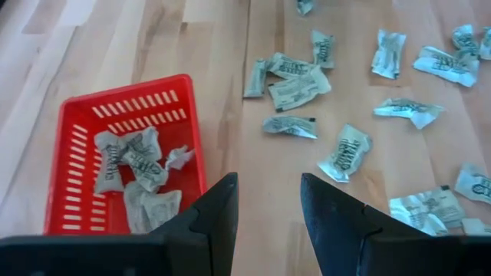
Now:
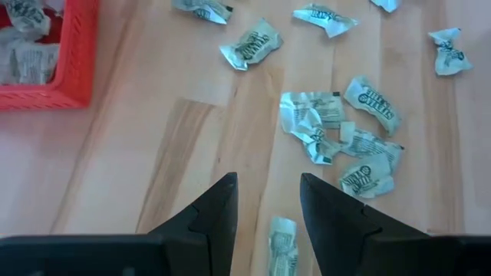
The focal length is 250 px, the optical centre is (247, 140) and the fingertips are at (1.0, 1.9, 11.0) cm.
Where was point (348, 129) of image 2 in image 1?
[475, 228]
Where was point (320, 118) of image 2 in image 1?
[441, 222]
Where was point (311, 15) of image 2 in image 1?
[393, 110]
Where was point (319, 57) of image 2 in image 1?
[414, 151]
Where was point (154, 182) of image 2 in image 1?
out of view
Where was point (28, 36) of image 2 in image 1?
[150, 189]
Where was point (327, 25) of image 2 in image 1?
[412, 116]
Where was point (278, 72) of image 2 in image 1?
[377, 175]
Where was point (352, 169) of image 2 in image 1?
out of view
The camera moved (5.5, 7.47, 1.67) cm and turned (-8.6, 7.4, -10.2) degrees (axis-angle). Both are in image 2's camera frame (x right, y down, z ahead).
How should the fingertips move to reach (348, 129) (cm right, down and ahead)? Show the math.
In image 1: (475, 228)
Lens distortion: small
Without the rotation = (475, 228) rotated by (8.6, -7.4, 10.2) degrees = (400, 212)
Disparity in y = 212 - 129 = 83 px
Pixels from centre = 212 - 140 = 72 px
Depth = (focal length * move down - pixels from centre * move ahead) / disparity = (250 * 7.47 - 72 * 1.67) / 83 = (1867.5 - 120.24) / 83 = 1747.26 / 83 = 21.1 cm
Right of the camera = (x - centre x) * depth / focal length = (348 - 247) * 21.1 / 250 = 8.5 cm
Down from the camera = (y - centre y) * depth / focal length = (129 - 140) * 21.1 / 250 = -0.9 cm
From the fingertips = (right, down, depth) - fingertips = (8.5, -0.9, 21.1) - (1.0, 1.9, 11.0) = (7.5, -2.8, 10.1) cm
Would closing now pinch that exact spot? no
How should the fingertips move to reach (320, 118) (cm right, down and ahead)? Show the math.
In image 1: (441, 222)
Lens distortion: small
Without the rotation = (441, 222) rotated by (8.6, -7.4, 10.2) degrees = (375, 204)
Disparity in y = 204 - 118 = 86 px
Pixels from centre = 204 - 140 = 64 px
Depth = (focal length * move down - pixels from centre * move ahead) / disparity = (250 * 7.47 - 64 * 1.67) / 86 = (1867.5 - 106.88) / 86 = 1760.62 / 86 = 20.5 cm
Right of the camera = (x - centre x) * depth / focal length = (320 - 247) * 20.5 / 250 = 6.0 cm
Down from the camera = (y - centre y) * depth / focal length = (118 - 140) * 20.5 / 250 = -1.8 cm
From the fingertips = (right, down, depth) - fingertips = (6.0, -1.8, 20.5) - (1.0, 1.9, 11.0) = (5.0, -3.7, 9.5) cm
Would closing now pinch that exact spot? no
